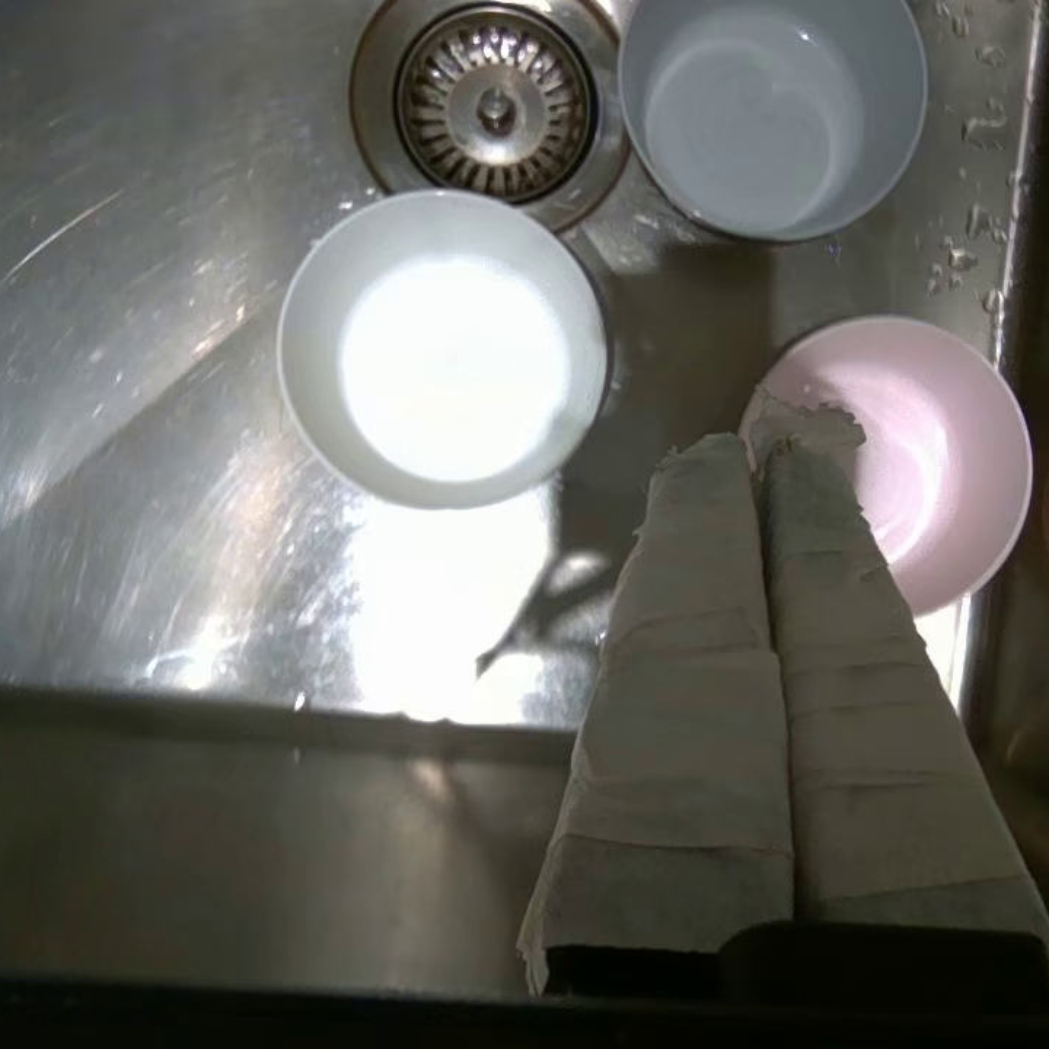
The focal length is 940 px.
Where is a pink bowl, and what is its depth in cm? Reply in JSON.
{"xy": [940, 453], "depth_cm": 44.1}
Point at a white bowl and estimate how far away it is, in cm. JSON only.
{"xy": [443, 351], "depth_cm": 39.6}
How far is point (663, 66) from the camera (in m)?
0.404
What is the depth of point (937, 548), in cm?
41.6
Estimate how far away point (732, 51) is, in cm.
41.2
